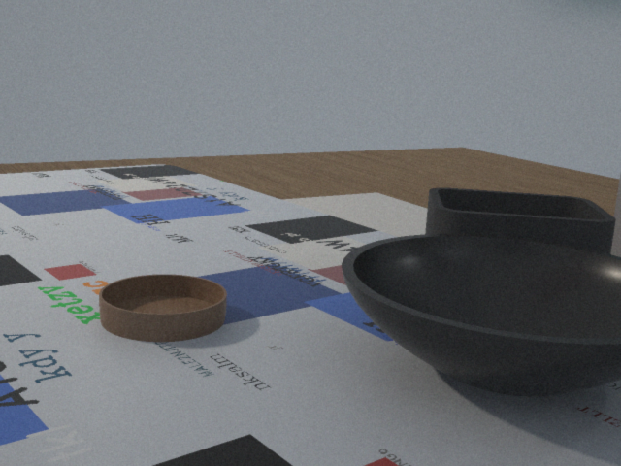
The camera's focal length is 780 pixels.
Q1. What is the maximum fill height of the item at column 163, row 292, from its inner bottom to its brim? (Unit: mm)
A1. 11

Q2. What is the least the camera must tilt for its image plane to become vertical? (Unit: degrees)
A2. 14

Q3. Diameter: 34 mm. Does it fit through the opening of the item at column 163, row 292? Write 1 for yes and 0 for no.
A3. 1

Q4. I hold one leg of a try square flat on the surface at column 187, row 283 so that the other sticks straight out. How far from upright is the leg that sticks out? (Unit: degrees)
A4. 89

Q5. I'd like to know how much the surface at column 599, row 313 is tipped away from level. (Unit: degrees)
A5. 39

